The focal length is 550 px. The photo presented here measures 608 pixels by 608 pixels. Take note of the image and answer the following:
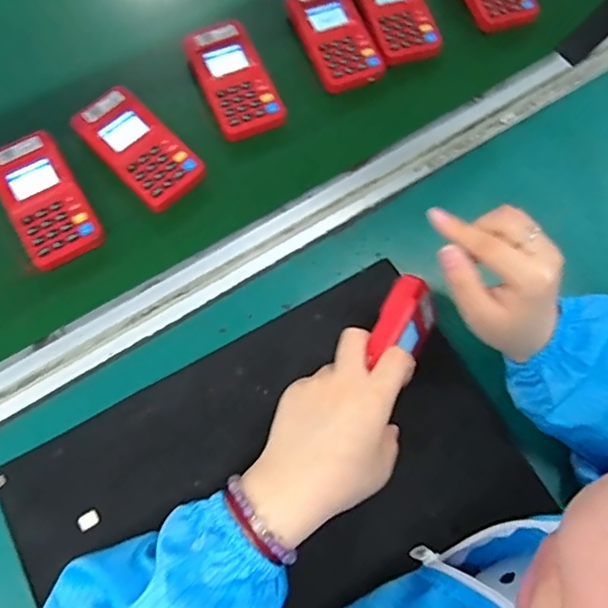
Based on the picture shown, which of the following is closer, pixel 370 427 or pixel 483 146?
pixel 370 427

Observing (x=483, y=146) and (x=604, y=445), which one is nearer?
(x=604, y=445)

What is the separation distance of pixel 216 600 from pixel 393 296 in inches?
8.83

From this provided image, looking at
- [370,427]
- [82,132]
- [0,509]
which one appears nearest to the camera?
[370,427]

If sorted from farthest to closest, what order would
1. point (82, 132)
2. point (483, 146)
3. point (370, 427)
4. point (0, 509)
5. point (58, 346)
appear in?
point (483, 146)
point (82, 132)
point (58, 346)
point (0, 509)
point (370, 427)

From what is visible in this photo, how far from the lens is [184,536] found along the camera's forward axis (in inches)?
11.83

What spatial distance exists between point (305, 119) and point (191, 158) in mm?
123

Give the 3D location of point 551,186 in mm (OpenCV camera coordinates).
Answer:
(247, -118, 558)

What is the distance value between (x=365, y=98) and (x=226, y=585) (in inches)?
17.43

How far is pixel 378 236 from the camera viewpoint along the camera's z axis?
0.482 metres

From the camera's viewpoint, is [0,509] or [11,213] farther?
[11,213]

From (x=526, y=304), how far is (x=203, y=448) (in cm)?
25.1

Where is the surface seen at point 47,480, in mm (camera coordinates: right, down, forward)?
(-188, 129, 396)

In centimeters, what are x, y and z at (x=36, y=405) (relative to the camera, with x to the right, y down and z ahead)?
(-20.6, 7.8, 41.4)

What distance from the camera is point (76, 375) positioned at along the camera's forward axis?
0.427 metres

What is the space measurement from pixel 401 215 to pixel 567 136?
194mm

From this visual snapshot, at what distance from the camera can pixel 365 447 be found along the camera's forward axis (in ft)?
1.092

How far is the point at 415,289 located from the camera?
0.400 meters

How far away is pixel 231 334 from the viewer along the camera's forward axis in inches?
17.45

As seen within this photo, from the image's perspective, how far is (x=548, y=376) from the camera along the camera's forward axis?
39.0 cm

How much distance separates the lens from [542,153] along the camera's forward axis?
1.800 feet

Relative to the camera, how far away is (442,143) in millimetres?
522

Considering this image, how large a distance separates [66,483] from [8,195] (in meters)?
0.248
